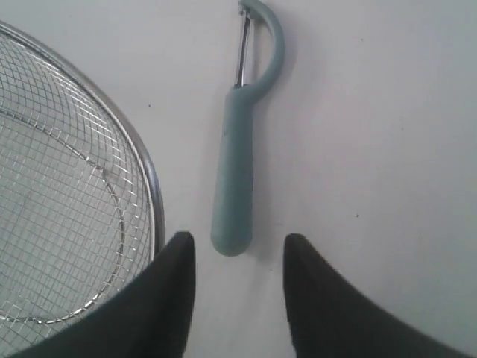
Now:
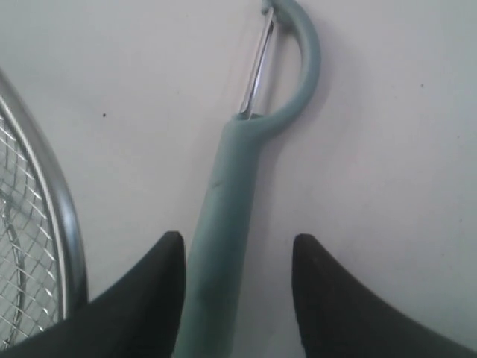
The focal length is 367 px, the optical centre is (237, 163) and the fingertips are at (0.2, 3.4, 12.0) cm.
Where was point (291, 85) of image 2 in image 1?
[267, 59]
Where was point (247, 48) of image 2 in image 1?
[233, 40]
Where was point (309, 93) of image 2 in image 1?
[280, 63]
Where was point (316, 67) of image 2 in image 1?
[281, 44]
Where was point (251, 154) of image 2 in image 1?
[246, 110]
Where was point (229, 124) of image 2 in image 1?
[229, 93]
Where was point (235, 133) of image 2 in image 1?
[233, 98]
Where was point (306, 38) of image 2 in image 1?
[272, 25]
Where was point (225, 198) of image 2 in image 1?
[233, 141]
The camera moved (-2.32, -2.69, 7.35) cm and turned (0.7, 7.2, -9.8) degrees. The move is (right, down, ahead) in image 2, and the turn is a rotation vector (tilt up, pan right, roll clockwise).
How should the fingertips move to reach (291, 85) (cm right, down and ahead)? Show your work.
Match in image 1: (267, 59)
Lens distortion: small
Without the rotation = (267, 59) rotated by (-0.7, -7.2, 9.8) degrees = (238, 67)
Disparity in x = 238 − 291 = -53 px
Pixels from centre = 238 − 237 = 1 px
Depth = (focal length × move right − pixels from centre × move ahead) / disparity = (367 × (-2.32) − 1 × 7.35) / (-53) = (-851.44 − 7.35) / (-53) = -858.79 / (-53) = 16.2 cm
Right of the camera = (x − centre x) × depth / focal length = (291 − 237) × 16.2 / 367 = 2.4 cm
Down from the camera = (y − centre y) × depth / focal length = (85 − 163) × 16.2 / 367 = -3.4 cm
From the fingertips = (right, down, depth) − fingertips = (2.4, -3.4, 16.2) − (0.2, 3.4, 12.0) = (2.2, -6.8, 4.2) cm
If I closed now, would that point be between the fingertips? no
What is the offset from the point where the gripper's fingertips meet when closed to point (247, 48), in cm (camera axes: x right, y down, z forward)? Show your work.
Match in image 1: (233, 40)
Lens distortion: small
Without the rotation = (233, 40) rotated by (-0.7, -7.2, 9.8) degrees = (208, 41)
Disparity in x = 208 − 247 = -39 px
Pixels from centre = 208 − 237 = -29 px
Depth = (focal length × move right − pixels from centre × move ahead) / disparity = (367 × (-2.32) − (-29) × 7.35) / (-39) = (-851.44 − (-213.15)) / (-39) = -638.29 / (-39) = 16.4 cm
Right of the camera = (x − centre x) × depth / focal length = (247 − 237) × 16.4 / 367 = 0.4 cm
Down from the camera = (y − centre y) × depth / focal length = (48 − 163) × 16.4 / 367 = -5.1 cm
From the fingertips = (right, down, depth) − fingertips = (0.4, -5.1, 16.4) − (0.2, 3.4, 12.0) = (0.2, -8.5, 4.4) cm
If I closed now, would that point be between the fingertips? no
